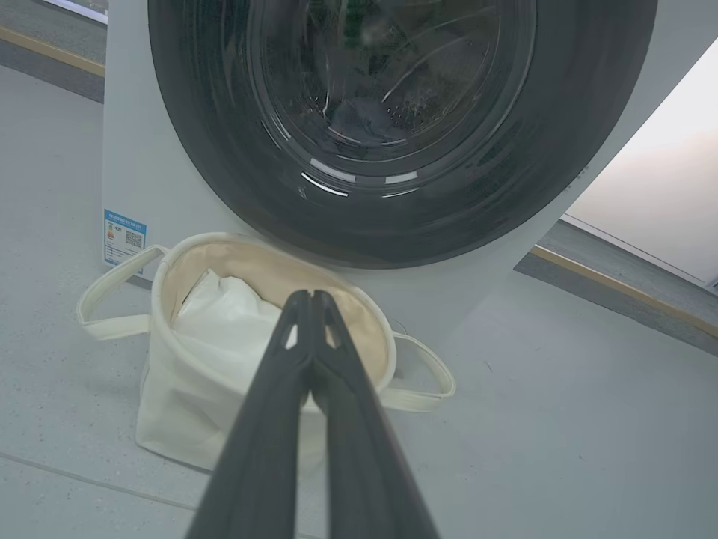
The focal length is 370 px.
the point at 690,419 depth value (metres): 1.001
the point at 150,468 distance from lens (metres): 0.421
distant one of the point at 383,346, the point at 214,136: point at 383,346
camera-to-point at 649,308 distance (metres): 1.261
depth reading for the point at 339,285 (metres): 0.514
